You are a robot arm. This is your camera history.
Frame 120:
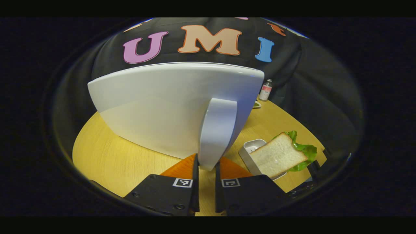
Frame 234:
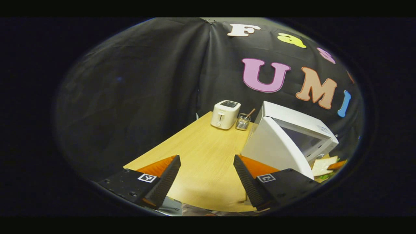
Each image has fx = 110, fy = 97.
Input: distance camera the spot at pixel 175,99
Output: Roughly 25.5 inches.
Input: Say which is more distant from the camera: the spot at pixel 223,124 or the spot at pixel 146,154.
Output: The spot at pixel 223,124.
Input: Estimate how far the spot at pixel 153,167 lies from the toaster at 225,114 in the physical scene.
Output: Roughly 18.6 inches.
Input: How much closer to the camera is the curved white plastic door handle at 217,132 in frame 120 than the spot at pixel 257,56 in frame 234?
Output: 16.6 inches.
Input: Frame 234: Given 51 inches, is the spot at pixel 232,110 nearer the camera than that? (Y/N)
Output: Y.
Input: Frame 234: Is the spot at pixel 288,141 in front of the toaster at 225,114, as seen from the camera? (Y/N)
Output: Y.
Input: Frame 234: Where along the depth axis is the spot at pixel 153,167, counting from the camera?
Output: Roughly 3.7 inches.
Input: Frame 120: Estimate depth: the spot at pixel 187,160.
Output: Roughly 4.8 inches.
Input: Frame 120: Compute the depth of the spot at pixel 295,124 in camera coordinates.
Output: Roughly 16.3 inches.
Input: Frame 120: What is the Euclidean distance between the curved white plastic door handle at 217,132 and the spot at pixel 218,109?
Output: Roughly 0.9 inches.
